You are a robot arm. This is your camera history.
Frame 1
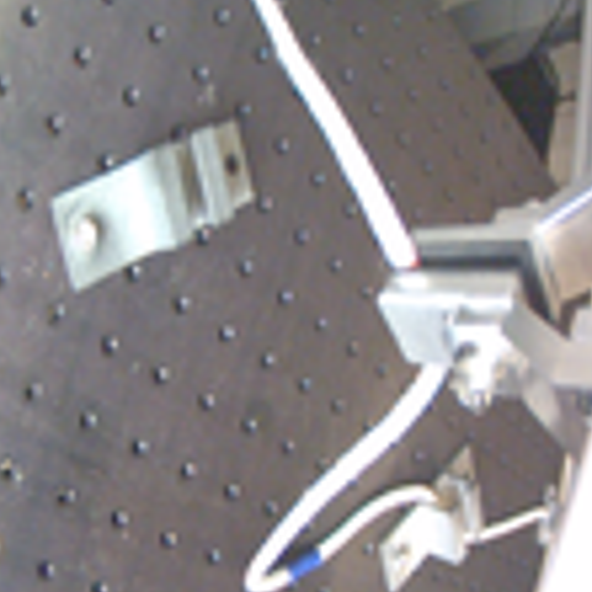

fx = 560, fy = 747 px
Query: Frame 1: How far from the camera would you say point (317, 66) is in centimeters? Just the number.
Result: 28.5
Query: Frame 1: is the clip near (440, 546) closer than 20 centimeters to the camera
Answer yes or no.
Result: No.
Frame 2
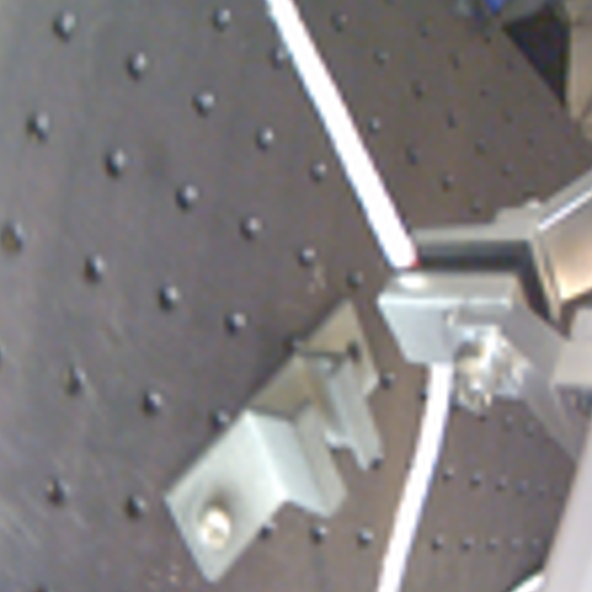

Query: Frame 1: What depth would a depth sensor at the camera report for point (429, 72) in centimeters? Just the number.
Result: 34.2
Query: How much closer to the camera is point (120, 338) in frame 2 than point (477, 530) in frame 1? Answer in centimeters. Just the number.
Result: 18.0
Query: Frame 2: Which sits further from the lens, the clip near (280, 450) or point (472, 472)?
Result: point (472, 472)
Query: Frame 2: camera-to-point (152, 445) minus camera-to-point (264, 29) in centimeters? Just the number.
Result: -2.8
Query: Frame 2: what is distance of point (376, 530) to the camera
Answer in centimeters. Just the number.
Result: 22.6
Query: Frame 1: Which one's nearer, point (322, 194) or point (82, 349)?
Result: point (82, 349)
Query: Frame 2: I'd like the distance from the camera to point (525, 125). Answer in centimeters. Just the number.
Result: 30.7
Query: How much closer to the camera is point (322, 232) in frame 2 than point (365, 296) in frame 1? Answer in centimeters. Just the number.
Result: 10.1
